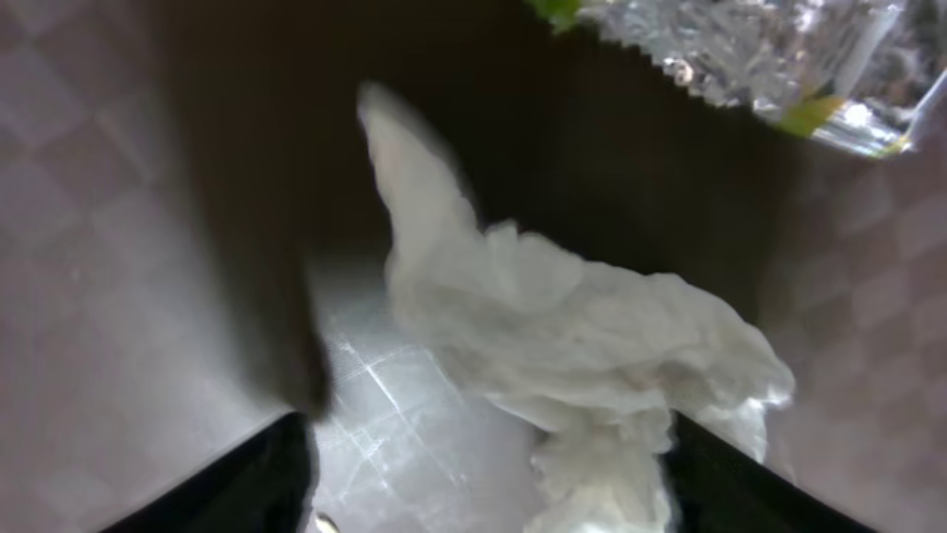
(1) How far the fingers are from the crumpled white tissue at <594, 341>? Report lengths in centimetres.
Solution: 3.1 cm
